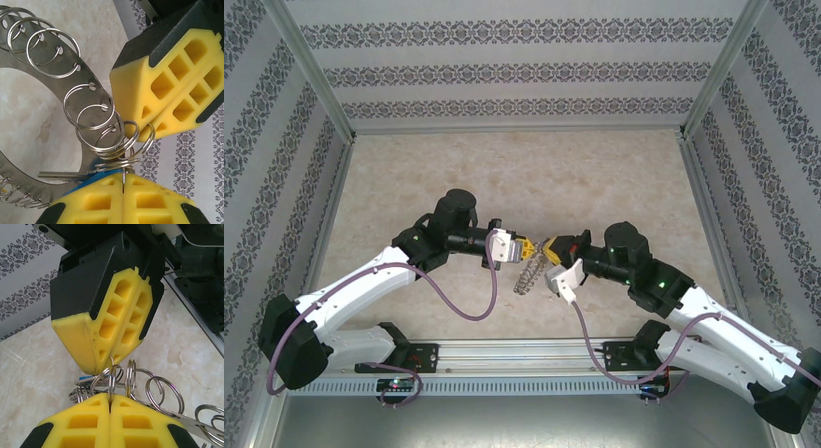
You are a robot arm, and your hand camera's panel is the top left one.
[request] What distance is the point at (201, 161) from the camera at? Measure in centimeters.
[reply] I'd estimate 64.7 centimeters.
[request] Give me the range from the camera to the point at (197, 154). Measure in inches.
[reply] About 26.2 inches from the camera.
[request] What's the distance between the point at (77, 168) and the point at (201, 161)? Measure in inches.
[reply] Looks like 18.2 inches.
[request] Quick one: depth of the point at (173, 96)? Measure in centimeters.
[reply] Its depth is about 8.8 centimeters.
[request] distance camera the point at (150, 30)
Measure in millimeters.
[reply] Roughly 103 millimeters from the viewpoint.
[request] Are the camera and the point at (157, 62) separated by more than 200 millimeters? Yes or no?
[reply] no
